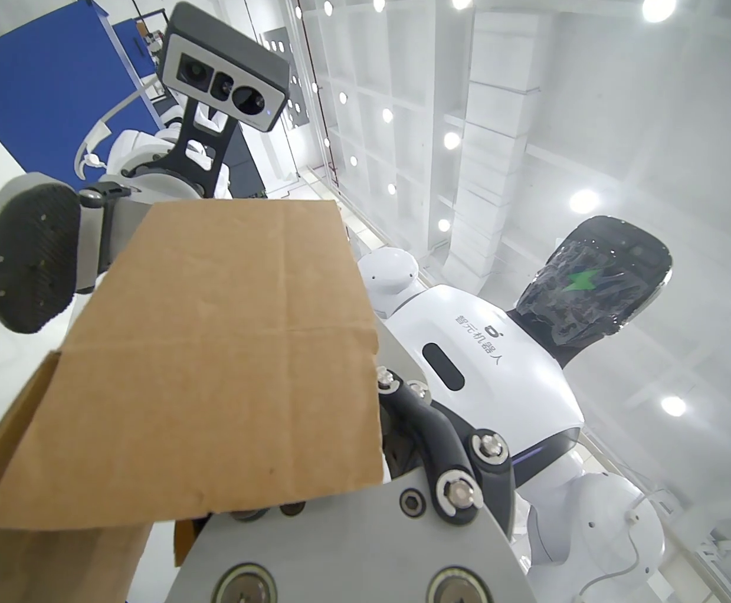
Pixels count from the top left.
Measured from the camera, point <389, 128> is 5.4 m away.
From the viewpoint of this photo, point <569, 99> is 3.1 m away.
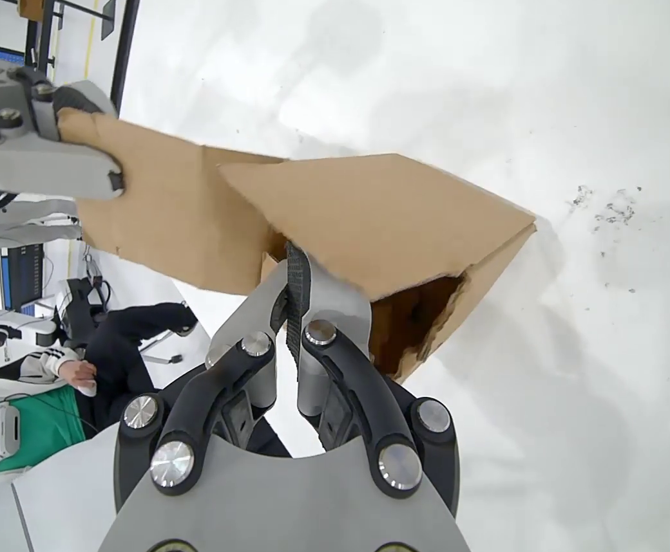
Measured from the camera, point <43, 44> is 0.8 m away.
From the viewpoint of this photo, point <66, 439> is 0.9 m away.
